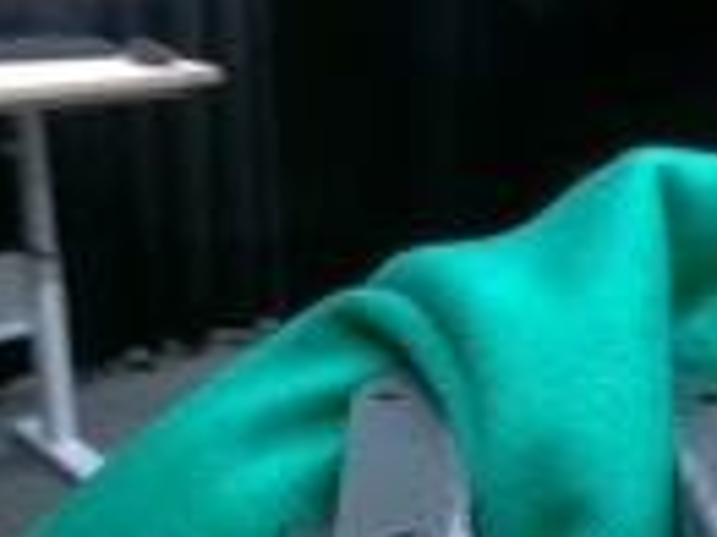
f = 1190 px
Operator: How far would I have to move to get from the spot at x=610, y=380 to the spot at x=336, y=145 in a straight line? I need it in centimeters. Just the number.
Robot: 162.7
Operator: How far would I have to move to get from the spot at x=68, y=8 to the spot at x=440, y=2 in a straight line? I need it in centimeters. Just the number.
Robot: 96.8
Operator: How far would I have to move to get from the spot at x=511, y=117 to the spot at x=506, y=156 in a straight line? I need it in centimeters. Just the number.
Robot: 5.8
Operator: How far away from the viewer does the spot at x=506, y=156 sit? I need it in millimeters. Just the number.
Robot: 1821
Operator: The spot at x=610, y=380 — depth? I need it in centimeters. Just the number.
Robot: 9.5
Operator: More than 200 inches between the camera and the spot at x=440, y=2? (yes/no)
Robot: no
